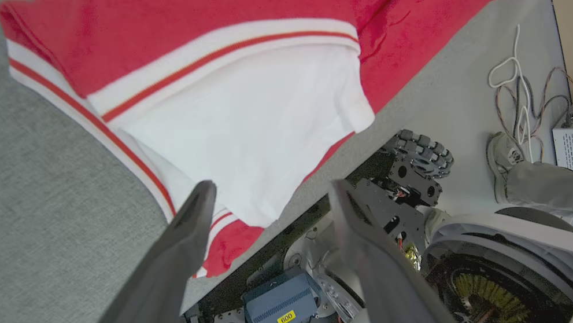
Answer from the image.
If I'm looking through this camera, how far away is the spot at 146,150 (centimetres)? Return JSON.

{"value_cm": 14.2}

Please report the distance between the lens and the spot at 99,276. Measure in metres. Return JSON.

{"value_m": 0.150}

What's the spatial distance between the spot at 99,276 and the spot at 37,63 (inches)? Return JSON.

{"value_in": 4.4}

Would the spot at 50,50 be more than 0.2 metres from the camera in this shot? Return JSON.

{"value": false}

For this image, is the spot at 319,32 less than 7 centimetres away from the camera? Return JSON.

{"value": false}

